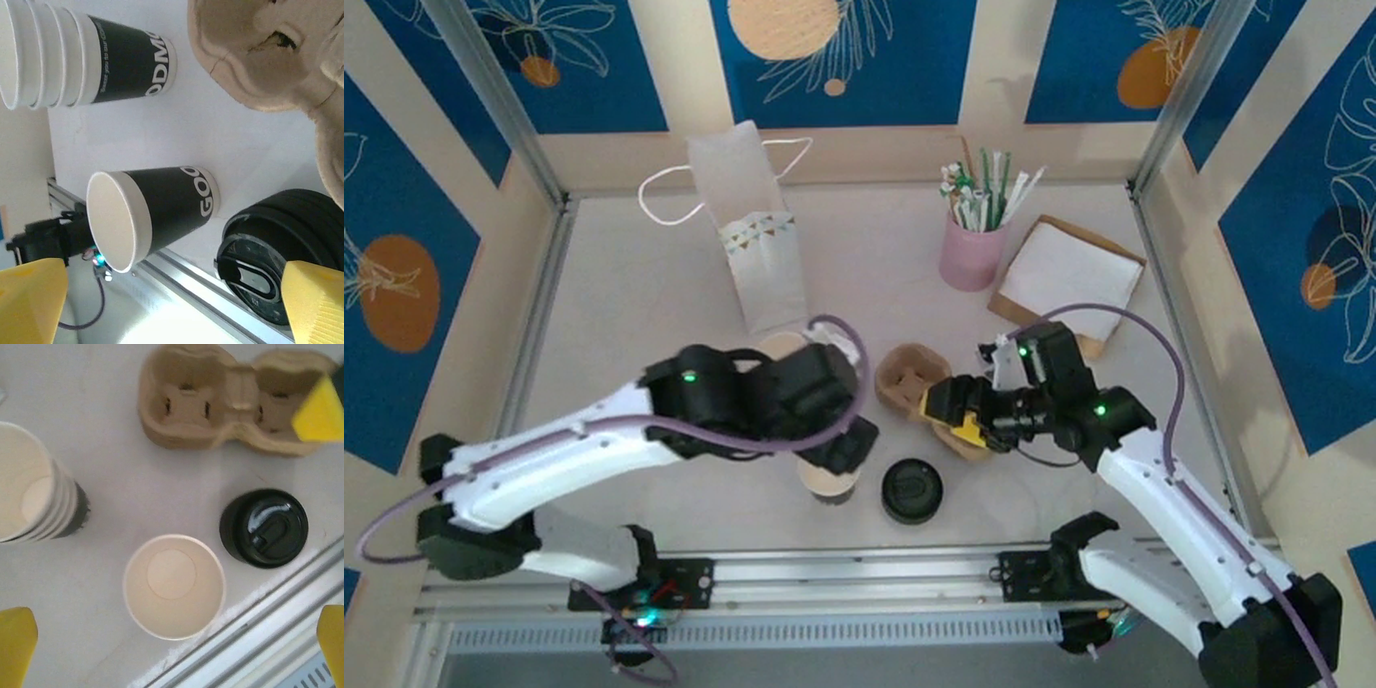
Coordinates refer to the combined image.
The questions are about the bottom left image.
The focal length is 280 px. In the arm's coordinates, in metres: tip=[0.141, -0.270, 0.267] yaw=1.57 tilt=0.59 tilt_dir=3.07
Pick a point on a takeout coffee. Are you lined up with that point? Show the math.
Takeout coffee: at (173, 587)
Going straight down, the gripper lands at: (166, 573)
Error right in the picture: about 0.008 m
Error up in the picture: about -0.016 m
Picture right, in the arm's axes = (cos(yaw), sin(yaw)) = (cos(1.57), sin(1.57)) = (0.001, 1.000)
Picture up, in the arm's axes = (-sin(yaw), cos(yaw)) = (-1.000, 0.001)
Move = error right * picture right + error up * picture up = 0.008 * (0.001, 1.000) + (-0.016) * (-1.000, 0.001) = (0.016, 0.008) m
Goal = tip + move = (0.141, -0.270) + (0.016, 0.008) = (0.157, -0.262) m
Distance to move = sqrt(0.016^2 + 0.008^2) = 0.018 m
Lined up (within 0.02 m)? 0.018 < 0.02, so yes
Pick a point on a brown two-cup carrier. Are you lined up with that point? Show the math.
Brown two-cup carrier: at (228, 404)
Going straight down, the gripper lands at: (166, 573)
Error right in the picture: about 0.066 m
Error up in the picture: about 0.175 m
Picture right, in the arm's axes = (cos(yaw), sin(yaw)) = (cos(1.57), sin(1.57)) = (0.001, 1.000)
Picture up, in the arm's axes = (-sin(yaw), cos(yaw)) = (-1.000, 0.001)
Move = error right * picture right + error up * picture up = 0.066 * (0.001, 1.000) + 0.175 * (-1.000, 0.001) = (-0.175, 0.066) m
Goal = tip + move = (0.141, -0.270) + (-0.175, 0.066) = (-0.034, -0.204) m
Distance to move = sqrt((-0.175)^2 + 0.066^2) = 0.187 m
Lined up (within 0.02 m)? 0.187 >= 0.02, so no
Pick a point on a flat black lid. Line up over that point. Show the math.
Flat black lid: at (264, 527)
Going straight down, the gripper lands at: (166, 573)
Error right in the picture: about 0.103 m
Error up in the picture: about 0.049 m
Picture right, in the arm's axes = (cos(yaw), sin(yaw)) = (cos(1.57), sin(1.57)) = (0.001, 1.000)
Picture up, in the arm's axes = (-sin(yaw), cos(yaw)) = (-1.000, 0.001)
Move = error right * picture right + error up * picture up = 0.103 * (0.001, 1.000) + 0.049 * (-1.000, 0.001) = (-0.049, 0.103) m
Goal = tip + move = (0.141, -0.270) + (-0.049, 0.103) = (0.092, -0.167) m
Distance to move = sqrt((-0.049)^2 + 0.103^2) = 0.114 m
Lined up before moving (within 0.02 m)? 0.114 >= 0.02, so no
